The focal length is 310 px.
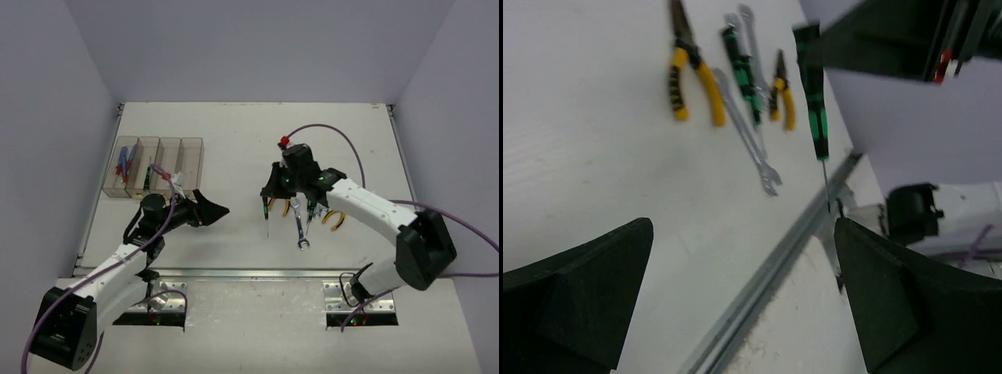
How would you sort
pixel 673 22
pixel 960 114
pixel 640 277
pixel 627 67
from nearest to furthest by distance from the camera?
pixel 640 277 < pixel 627 67 < pixel 673 22 < pixel 960 114

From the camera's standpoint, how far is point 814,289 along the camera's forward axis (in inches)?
17.57

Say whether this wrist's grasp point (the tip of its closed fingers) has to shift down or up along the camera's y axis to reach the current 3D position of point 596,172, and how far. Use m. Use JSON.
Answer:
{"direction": "up", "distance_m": 0.031}

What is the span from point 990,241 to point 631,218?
81.4cm

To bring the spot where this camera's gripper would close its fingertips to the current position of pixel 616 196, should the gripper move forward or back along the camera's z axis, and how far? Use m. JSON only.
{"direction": "forward", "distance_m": 0.096}

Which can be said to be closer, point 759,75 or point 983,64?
point 759,75

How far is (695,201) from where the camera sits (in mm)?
311

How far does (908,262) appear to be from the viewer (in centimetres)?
8.7

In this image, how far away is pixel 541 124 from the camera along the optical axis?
0.700 ft

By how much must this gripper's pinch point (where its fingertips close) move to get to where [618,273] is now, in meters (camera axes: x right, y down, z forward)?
(-0.045, 0.015, -0.036)

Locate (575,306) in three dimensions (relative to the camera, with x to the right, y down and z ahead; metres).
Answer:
(-0.052, 0.033, 0.087)

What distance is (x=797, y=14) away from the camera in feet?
2.131

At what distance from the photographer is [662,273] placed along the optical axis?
0.264 meters

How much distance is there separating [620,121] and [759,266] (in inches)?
8.79

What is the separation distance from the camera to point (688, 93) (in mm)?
336

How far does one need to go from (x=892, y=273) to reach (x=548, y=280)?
0.093 meters

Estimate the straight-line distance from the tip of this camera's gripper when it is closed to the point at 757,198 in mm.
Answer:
246

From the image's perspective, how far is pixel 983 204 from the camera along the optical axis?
418mm

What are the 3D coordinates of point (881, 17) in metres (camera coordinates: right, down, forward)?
(0.081, -0.111, 0.192)

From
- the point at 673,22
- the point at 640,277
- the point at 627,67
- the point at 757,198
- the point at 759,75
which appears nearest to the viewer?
the point at 640,277

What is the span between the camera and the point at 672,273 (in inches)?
10.71

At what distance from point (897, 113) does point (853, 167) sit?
0.166m

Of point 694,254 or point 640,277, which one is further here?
point 694,254

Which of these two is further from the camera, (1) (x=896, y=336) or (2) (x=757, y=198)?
(2) (x=757, y=198)

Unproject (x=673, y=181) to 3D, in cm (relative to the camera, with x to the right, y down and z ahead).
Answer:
(-7.8, -1.0, 29.5)

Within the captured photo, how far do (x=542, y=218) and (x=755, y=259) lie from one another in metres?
0.228

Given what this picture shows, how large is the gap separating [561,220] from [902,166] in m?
0.747
